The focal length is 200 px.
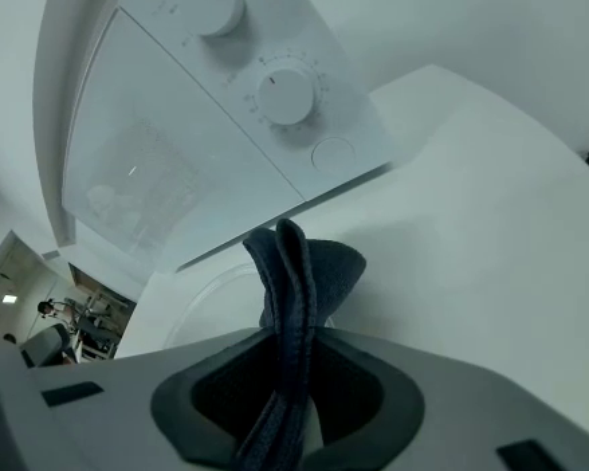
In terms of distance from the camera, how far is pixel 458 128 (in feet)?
0.50

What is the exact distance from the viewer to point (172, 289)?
1.203 ft

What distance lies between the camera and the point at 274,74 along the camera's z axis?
10.5 centimetres

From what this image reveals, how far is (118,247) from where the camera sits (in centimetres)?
32.5

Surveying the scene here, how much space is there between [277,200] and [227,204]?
0.06 meters

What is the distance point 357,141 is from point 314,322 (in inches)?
5.35

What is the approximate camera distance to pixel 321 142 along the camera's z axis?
0.15 meters

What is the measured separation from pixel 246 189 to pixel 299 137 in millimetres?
78

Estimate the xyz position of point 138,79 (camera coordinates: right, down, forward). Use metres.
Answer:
(-0.126, -0.124, 0.113)

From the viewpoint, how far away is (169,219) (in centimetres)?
24.8

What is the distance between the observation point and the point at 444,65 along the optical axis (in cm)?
29.9

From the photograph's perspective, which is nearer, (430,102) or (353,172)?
(353,172)

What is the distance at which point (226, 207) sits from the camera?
0.727ft

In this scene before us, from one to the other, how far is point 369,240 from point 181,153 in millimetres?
186

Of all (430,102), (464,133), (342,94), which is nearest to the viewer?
(342,94)

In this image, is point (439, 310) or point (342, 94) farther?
point (342, 94)

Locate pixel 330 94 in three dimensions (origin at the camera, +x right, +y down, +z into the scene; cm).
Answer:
(2.5, -9.7, 12.2)

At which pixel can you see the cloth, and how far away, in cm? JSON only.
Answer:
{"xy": [299, 278], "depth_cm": 10.1}
